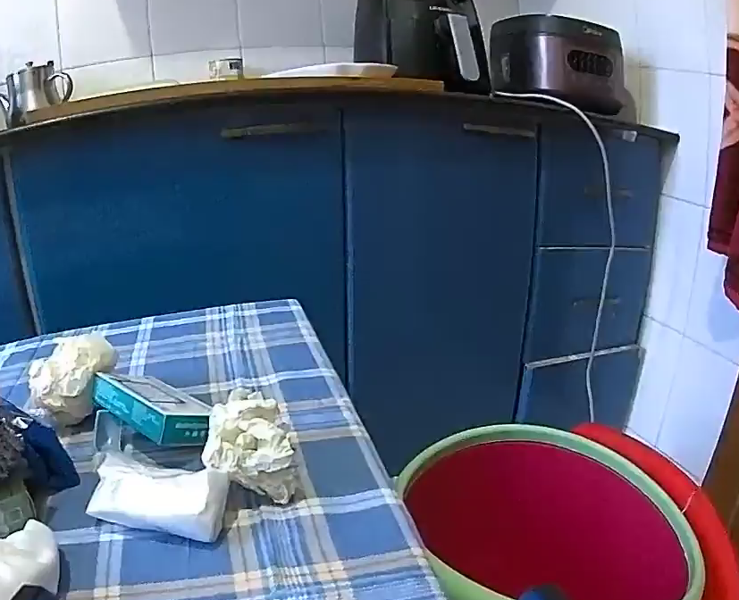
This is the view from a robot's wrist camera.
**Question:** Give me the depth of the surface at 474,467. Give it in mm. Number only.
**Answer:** 449

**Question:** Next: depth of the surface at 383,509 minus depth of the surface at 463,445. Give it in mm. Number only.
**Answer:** -174

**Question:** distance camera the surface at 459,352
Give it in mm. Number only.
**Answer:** 984

